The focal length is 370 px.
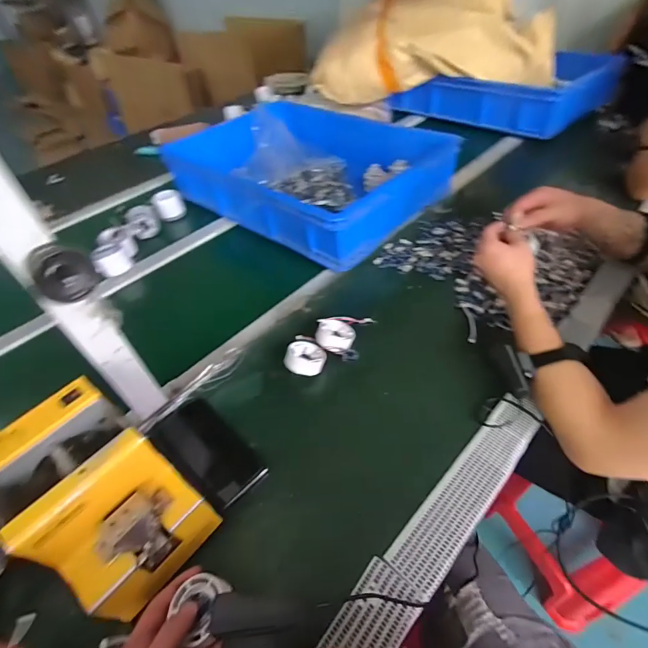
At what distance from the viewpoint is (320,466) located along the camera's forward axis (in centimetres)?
53.8

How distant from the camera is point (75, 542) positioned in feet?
1.118

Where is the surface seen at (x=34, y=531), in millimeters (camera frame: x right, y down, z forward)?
(-237, 172, 309)

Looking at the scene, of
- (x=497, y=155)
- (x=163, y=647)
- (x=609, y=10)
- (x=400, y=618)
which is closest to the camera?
(x=163, y=647)

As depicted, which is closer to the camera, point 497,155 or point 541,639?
point 541,639

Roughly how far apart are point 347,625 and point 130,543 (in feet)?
0.723

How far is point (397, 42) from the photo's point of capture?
1.079 metres

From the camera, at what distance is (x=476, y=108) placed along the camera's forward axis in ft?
3.678

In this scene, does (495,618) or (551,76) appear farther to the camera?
(551,76)

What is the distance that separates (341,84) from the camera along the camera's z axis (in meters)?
1.173

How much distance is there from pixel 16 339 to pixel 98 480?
1.851ft

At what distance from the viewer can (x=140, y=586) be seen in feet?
1.209

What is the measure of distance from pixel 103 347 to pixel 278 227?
17.87 inches

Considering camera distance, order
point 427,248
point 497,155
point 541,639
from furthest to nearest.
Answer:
1. point 497,155
2. point 427,248
3. point 541,639

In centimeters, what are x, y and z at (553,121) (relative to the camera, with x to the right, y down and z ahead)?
(63.1, -55.2, 103.2)

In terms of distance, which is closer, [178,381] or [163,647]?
[163,647]

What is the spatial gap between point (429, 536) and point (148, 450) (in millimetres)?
309

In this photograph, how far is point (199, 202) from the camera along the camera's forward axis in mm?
959

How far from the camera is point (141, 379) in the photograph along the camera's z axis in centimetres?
49.4

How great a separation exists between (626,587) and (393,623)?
0.807 m

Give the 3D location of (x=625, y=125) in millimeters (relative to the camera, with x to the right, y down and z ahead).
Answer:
(895, -584, 1104)

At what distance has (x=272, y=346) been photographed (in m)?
0.605

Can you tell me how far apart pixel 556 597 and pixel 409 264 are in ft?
3.010
